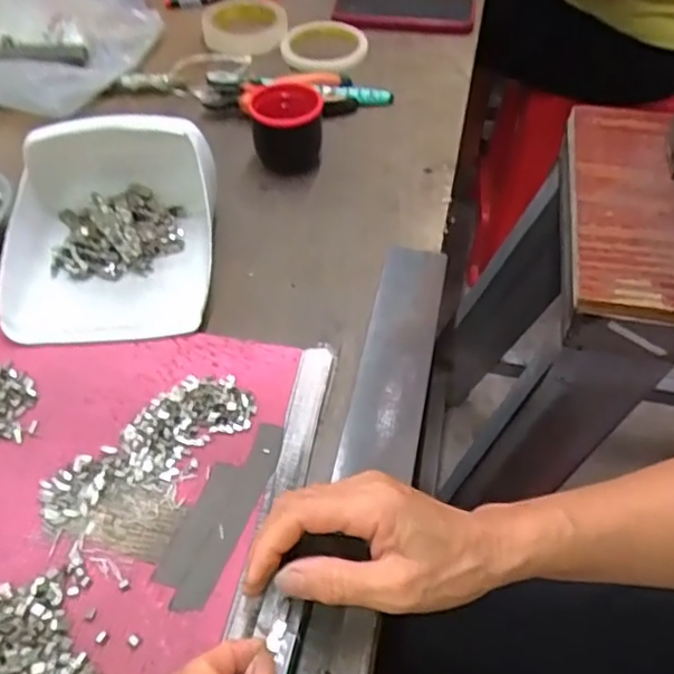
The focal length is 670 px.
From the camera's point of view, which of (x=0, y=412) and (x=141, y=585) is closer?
(x=141, y=585)

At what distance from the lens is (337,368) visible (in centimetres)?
47.7

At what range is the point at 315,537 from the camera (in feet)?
1.13

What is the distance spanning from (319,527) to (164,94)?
52.5 cm

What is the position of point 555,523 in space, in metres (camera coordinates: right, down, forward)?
(0.117, 0.101, 0.362)

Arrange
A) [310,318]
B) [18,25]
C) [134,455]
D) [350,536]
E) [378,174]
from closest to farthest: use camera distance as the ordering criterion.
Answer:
1. [350,536]
2. [134,455]
3. [310,318]
4. [378,174]
5. [18,25]

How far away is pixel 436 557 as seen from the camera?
333mm

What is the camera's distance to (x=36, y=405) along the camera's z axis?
0.45 metres

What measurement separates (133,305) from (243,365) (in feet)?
0.35

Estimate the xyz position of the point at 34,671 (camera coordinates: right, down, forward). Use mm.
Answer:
(-152, 168, 338)

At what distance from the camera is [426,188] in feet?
1.99

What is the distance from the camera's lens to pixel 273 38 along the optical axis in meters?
0.75

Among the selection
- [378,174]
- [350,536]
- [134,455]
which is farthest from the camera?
[378,174]

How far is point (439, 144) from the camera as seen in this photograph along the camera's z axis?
644 millimetres

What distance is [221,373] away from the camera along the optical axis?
46.3 centimetres

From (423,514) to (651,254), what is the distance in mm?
386

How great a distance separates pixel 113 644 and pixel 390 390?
0.22 metres

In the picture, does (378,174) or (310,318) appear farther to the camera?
(378,174)

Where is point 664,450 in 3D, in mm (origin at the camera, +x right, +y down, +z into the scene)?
(589, 204, 1211)

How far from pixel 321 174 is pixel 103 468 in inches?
13.00

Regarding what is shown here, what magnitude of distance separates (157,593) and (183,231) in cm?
29.2

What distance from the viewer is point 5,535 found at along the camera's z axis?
0.39 metres

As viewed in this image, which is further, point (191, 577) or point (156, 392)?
point (156, 392)
